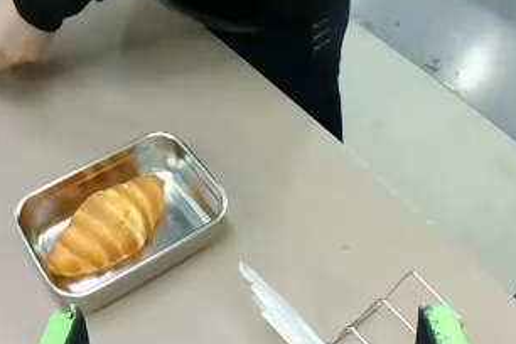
[request] Give me the width of the container at [189, 226], please. Answer in millimetres.
[reply] Best guess: 127 millimetres.
[request] Teleop here, how wide is the croissant so I can set the jaws (millimetres)?
[reply] Around 71 millimetres across.
[request] What depth would a depth sensor at the camera report for the croissant (millimetres)?
[reply] Somewhere near 564 millimetres.
